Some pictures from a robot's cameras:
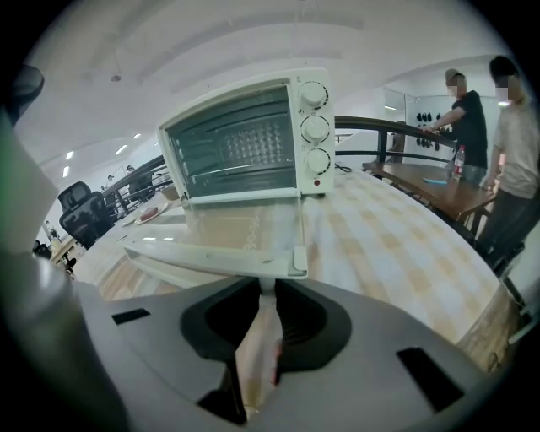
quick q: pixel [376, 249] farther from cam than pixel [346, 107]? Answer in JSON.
{"estimate": false}
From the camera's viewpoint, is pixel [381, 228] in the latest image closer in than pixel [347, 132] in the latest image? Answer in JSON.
{"estimate": true}
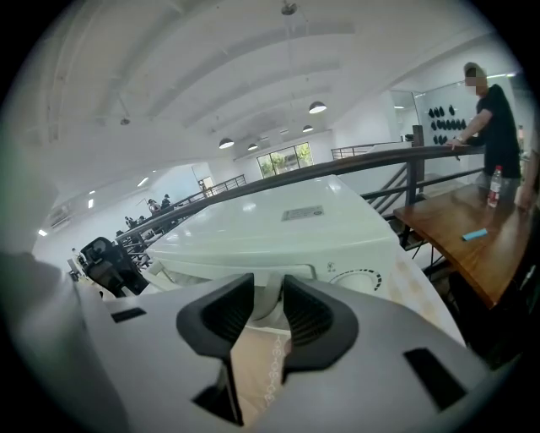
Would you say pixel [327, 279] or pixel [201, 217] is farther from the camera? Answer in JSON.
{"estimate": "pixel [201, 217]"}
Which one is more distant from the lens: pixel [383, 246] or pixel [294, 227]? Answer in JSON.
{"estimate": "pixel [294, 227]"}
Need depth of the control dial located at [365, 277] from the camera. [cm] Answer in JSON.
{"estimate_cm": 9.8}
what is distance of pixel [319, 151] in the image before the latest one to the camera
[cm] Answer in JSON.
{"estimate_cm": 22.3}
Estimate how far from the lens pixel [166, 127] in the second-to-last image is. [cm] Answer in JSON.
{"estimate_cm": 23.6}
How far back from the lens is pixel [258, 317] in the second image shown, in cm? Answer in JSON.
{"estimate_cm": 9.8}
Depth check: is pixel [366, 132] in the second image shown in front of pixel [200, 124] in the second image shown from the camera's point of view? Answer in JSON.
{"estimate": true}
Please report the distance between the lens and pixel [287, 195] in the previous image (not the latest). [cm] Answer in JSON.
{"estimate_cm": 28.7}
